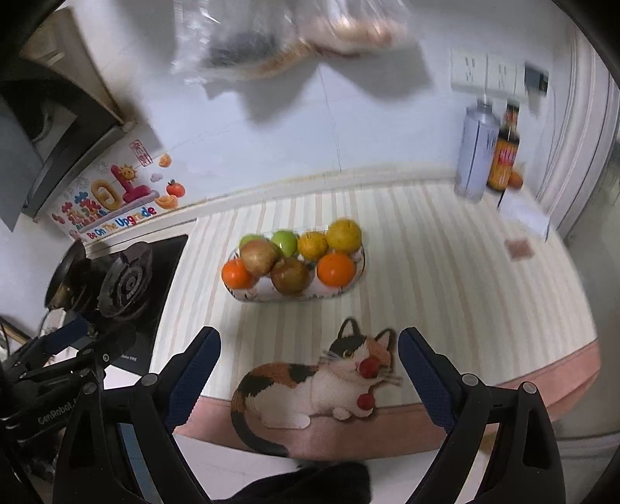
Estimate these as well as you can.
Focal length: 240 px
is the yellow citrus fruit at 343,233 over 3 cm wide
Yep

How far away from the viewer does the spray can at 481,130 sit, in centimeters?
31.8 cm

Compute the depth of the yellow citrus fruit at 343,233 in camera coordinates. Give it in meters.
0.398 m

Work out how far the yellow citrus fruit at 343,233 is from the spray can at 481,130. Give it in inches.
13.9 in

